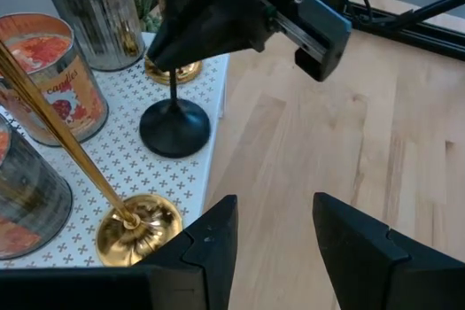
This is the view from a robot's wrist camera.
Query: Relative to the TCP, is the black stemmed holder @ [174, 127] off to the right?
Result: no
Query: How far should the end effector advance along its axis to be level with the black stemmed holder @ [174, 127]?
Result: about 16.1 cm
